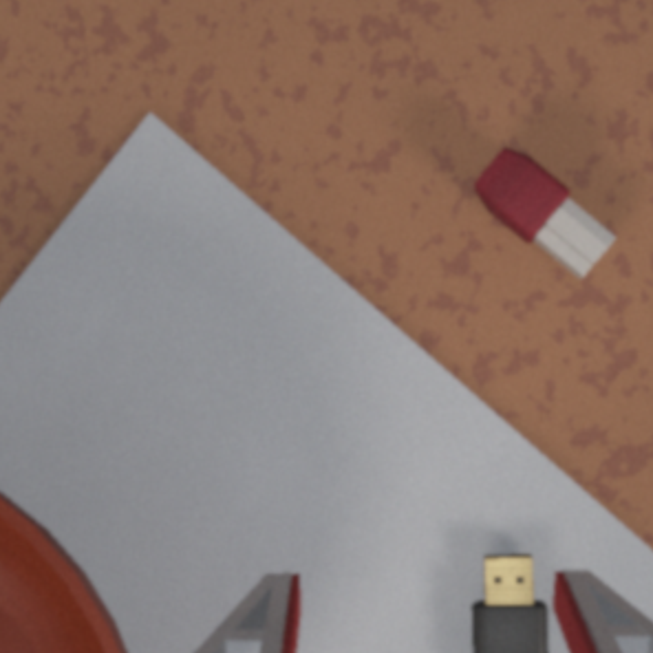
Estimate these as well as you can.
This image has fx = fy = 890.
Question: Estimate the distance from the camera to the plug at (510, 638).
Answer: The depth of the plug at (510, 638) is 0.211 metres.

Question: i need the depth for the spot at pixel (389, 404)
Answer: The spot at pixel (389, 404) is at a depth of 0.228 metres.

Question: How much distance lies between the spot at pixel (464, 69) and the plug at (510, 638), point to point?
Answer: The plug at (510, 638) lies at a distance from the spot at pixel (464, 69) of about 0.142 metres.

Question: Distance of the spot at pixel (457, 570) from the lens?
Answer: The spot at pixel (457, 570) sits 0.222 metres from the camera.

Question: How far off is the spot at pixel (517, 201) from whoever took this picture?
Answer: The estimated depth of the spot at pixel (517, 201) from the camera is 0.214 metres.

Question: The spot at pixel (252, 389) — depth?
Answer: From where the picture was taken, the spot at pixel (252, 389) is about 0.234 metres away.

